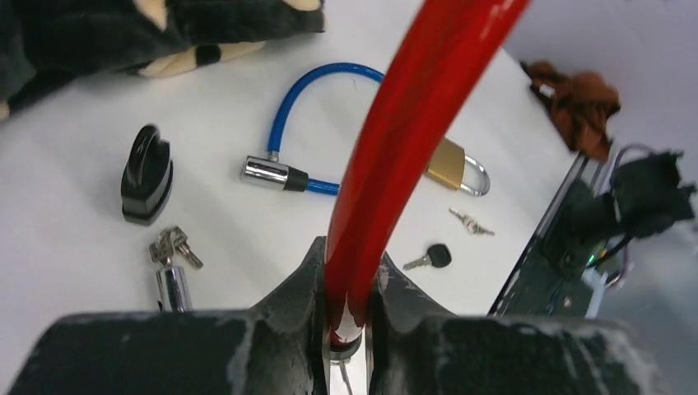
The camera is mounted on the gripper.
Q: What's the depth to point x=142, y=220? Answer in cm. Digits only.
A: 27.2
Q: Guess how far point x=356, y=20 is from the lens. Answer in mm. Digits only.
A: 504
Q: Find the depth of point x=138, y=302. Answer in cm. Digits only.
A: 26.1
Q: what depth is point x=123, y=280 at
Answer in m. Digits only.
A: 0.262
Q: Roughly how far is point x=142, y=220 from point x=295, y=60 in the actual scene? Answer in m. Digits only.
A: 0.253
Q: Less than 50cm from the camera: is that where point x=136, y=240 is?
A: yes
